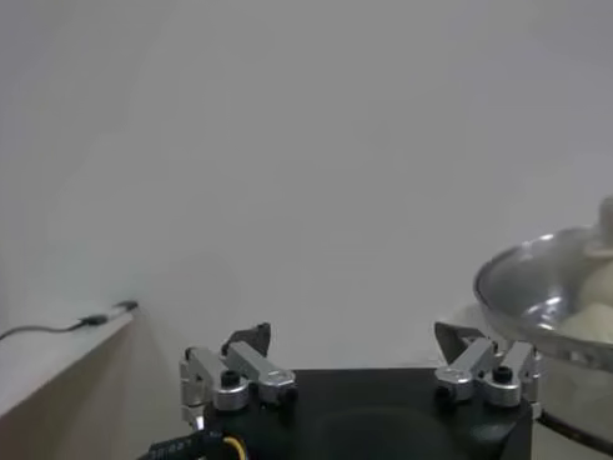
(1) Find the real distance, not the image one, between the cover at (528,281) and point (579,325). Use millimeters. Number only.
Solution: 101
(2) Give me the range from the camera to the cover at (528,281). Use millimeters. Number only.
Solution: 402
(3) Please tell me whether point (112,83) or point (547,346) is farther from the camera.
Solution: point (112,83)
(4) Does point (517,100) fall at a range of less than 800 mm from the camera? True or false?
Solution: True
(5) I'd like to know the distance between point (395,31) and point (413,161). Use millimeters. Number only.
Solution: 189
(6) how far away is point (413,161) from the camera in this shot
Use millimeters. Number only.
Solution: 614
